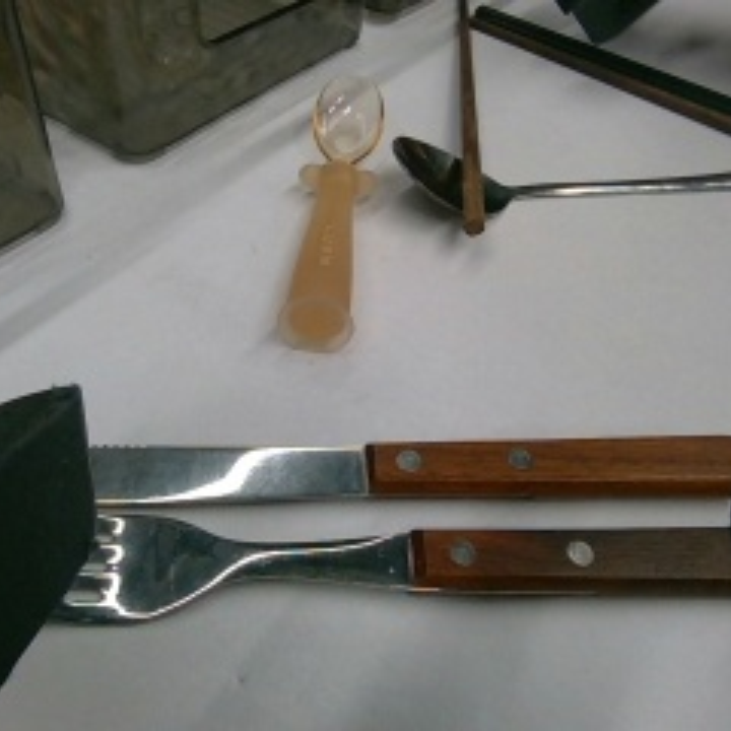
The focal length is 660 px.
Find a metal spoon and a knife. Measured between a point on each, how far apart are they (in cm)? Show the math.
Metal spoon: pixel (430, 165), depth ≈ 23.4 cm
Knife: pixel (638, 464), depth ≈ 16.4 cm
Gap across the image ≈ 10.5 cm
Depth gap = 23.4 − 16.4 = 7.0 cm
Distance = √(gap across the image² + depth gap²) = √(10.5² + 7.0²) = 12.6 cm
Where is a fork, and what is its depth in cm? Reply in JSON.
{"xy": [156, 565], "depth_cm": 14.2}
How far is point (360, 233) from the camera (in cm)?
22.7
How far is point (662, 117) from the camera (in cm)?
30.8
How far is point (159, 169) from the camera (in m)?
0.237
